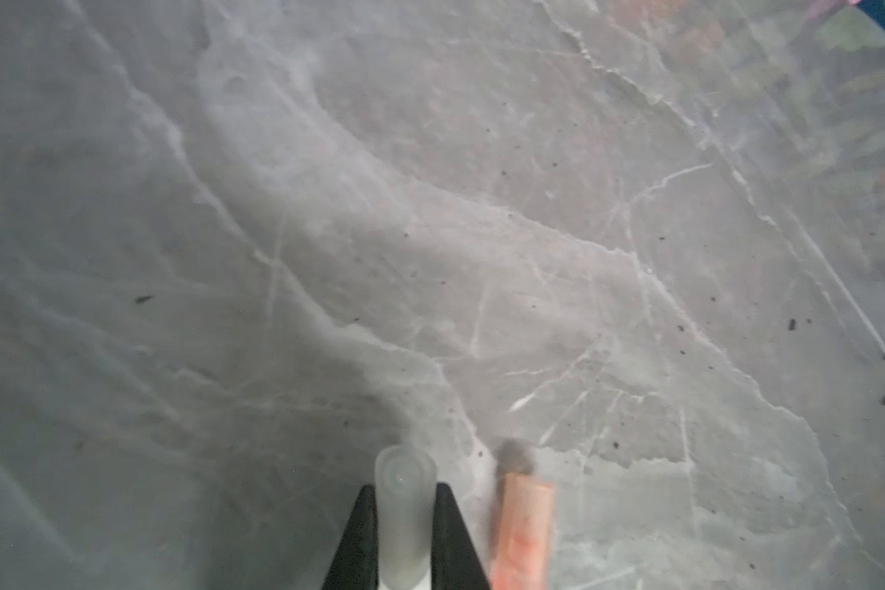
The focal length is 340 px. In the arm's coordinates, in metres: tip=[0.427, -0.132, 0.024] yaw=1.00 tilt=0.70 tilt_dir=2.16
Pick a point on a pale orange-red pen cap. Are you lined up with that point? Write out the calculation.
Pale orange-red pen cap: at (522, 529)
Going straight down, the gripper lands at: (405, 507)
Offset right in the image ≈ 0.039 m
Offset up in the image ≈ -0.011 m
Image right, in the arm's axes = (cos(yaw), sin(yaw)) = (cos(1.00), sin(1.00)) = (0.540, 0.841)
Image up, in the arm's axes = (-sin(yaw), cos(yaw)) = (-0.841, 0.540)
Move = offset right × image right + offset up × image up = 0.039 × (0.540, 0.841) + (-0.011) × (-0.841, 0.540) = (0.030, 0.027) m
New position = tip + move = (0.427, -0.132) + (0.030, 0.027) = (0.457, -0.105) m
Length of the move = √(0.030² + 0.027²) = 0.040 m
Lined up (within 0.02 m)? 0.040 ≥ 0.02, so no
